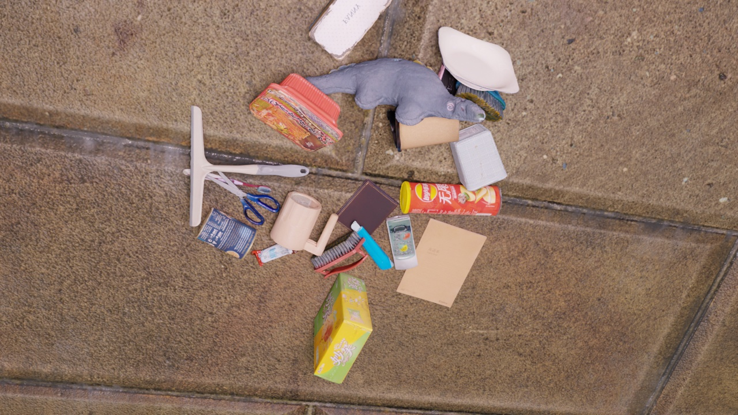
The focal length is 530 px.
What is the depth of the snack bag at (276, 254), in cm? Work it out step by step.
Edge pixels: (259, 265), (294, 251)
True span across the view ≈ 8.7 cm
Apparent span = sqrt((294 - 259)^2 + (265 - 251)^2) = 38 px
Distance from the camera = focal length * true span / apparent span = 530 * 8.7 / 38 = 121.3 cm
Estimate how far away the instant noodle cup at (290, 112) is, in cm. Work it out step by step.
Edge pixels: (265, 88), (340, 139)
True span across the view ≈ 17.6 cm
Apparent span = sqrt((340 - 265)^2 + (139 - 88)^2) = 91 px
Distance from the camera = focal length * true span / apparent span = 530 * 17.6 / 91 = 102.5 cm
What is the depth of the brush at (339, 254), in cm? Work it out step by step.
Edge pixels: (315, 271), (364, 239)
True span across the view ≈ 13.3 cm
Apparent span = sqrt((364 - 315)^2 + (271 - 239)^2) = 59 px
Distance from the camera = focal length * true span / apparent span = 530 * 13.3 / 59 = 119.5 cm
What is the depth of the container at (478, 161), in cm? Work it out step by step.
Edge pixels: (465, 128), (487, 185)
True span across the view ≈ 13.1 cm
Apparent span = sqrt((487 - 465)^2 + (185 - 128)^2) = 61 px
Distance from the camera = focal length * true span / apparent span = 530 * 13.1 / 61 = 113.8 cm
